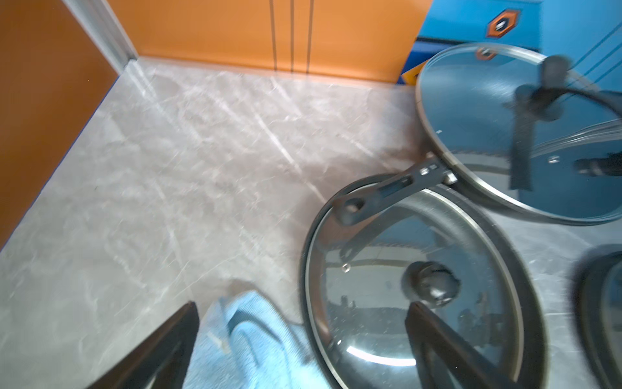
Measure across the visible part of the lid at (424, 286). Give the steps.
Actual size ≈ 26.4 cm
Opposite edges: (304, 296), (512, 279)
Apparent size = sqrt((512 - 304)^2 + (296 - 279)^2) = 209 px
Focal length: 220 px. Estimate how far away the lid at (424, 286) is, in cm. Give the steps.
Depth = focal length * actual size / apparent size = 220 * 26.4 / 209 = 27.8 cm
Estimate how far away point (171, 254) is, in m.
0.298
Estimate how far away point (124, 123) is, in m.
0.392
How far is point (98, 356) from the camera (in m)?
0.247
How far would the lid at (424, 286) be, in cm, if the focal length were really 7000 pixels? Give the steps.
Depth = focal length * actual size / apparent size = 7000 * 26.4 / 209 = 884.2 cm
